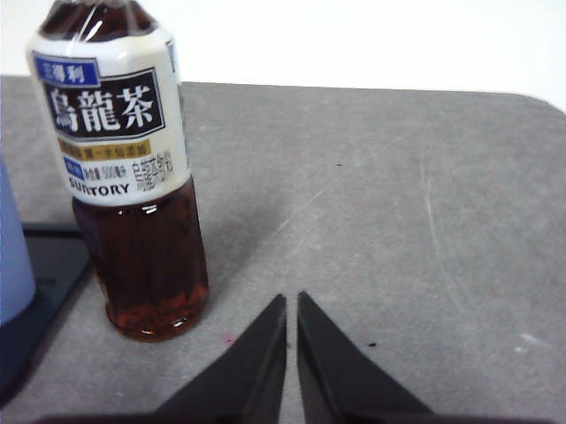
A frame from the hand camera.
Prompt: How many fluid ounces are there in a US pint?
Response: There are 16 US fluid ounces in a US pint.

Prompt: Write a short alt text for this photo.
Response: A bottle of Suntory oolong tea stands on a worn grey surface, with a blue object partly in view at the left edge.

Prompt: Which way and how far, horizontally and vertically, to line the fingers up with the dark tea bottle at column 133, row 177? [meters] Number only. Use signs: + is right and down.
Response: [-0.071, -0.021]

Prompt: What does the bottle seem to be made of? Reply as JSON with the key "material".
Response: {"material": "clear plastic"}

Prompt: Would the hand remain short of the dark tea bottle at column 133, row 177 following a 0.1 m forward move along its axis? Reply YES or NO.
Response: NO

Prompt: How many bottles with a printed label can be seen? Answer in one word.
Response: One

